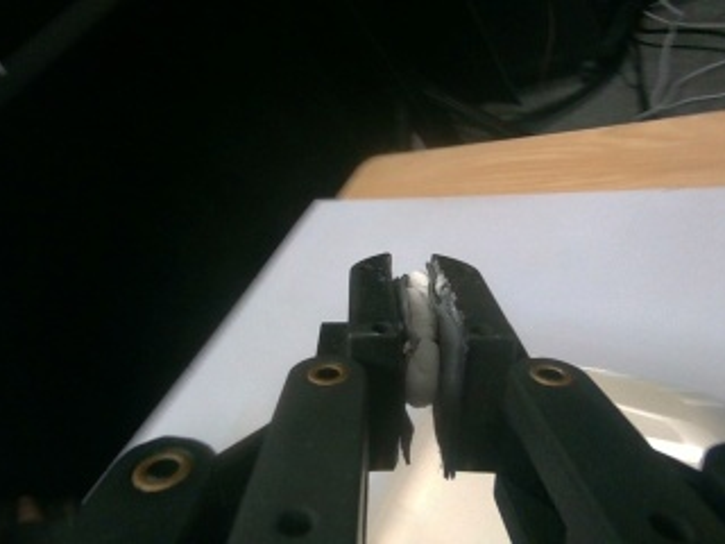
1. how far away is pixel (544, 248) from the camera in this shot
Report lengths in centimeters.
The depth is 34.2 cm.
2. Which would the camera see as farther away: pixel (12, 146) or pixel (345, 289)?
Farther: pixel (12, 146)
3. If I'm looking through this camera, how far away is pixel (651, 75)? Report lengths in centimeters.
I'd say 129.6 cm.
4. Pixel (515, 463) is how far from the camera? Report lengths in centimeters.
Looks like 7.9 cm.
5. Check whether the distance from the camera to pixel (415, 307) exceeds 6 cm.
Yes
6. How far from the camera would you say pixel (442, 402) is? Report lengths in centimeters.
The camera is 9.0 cm from pixel (442, 402).
